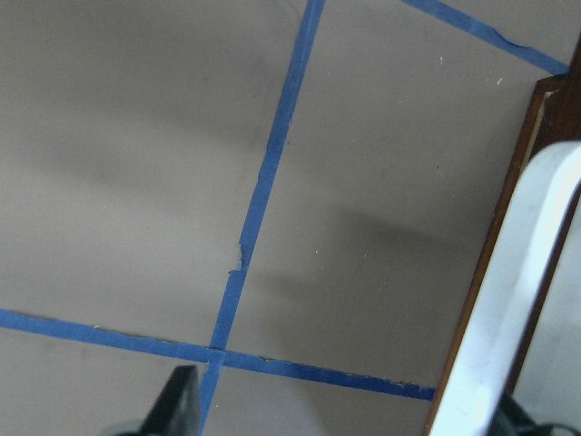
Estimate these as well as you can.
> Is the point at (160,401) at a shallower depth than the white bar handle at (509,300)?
Yep
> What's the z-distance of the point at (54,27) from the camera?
About 21.1cm from the camera.
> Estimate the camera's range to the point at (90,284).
Roughly 23.2cm from the viewpoint.
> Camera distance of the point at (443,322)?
It's 29.4cm away.
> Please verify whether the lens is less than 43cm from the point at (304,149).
Yep
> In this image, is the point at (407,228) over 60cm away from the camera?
Nope
